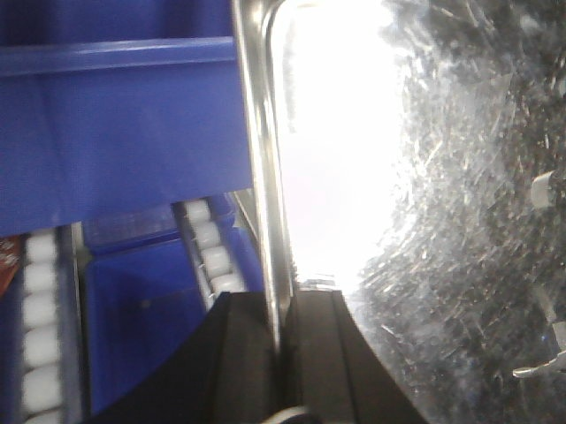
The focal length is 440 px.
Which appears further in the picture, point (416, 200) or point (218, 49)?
point (218, 49)

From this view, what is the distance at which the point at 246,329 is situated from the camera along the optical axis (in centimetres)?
9.4

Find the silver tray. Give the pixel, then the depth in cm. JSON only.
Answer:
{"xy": [442, 266], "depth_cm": 19.9}

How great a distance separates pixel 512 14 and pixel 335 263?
0.415ft

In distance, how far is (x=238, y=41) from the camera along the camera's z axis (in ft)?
0.37

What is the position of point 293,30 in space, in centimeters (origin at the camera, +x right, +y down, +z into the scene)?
(0.7, -5.5, 14.7)

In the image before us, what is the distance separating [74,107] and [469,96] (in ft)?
0.90

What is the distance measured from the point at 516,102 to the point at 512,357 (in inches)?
4.94

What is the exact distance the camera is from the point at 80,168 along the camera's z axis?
0.38m

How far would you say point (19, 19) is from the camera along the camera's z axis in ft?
1.86

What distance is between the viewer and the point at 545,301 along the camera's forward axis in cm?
22.0

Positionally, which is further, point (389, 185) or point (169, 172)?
point (169, 172)

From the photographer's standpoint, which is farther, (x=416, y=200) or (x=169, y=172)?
(x=169, y=172)

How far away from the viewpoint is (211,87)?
36.8 centimetres

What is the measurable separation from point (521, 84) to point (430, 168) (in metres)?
0.06

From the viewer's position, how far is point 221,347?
8.7 centimetres

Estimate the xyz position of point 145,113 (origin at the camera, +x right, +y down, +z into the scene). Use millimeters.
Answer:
(-106, -66, 365)

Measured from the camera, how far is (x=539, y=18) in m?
0.19
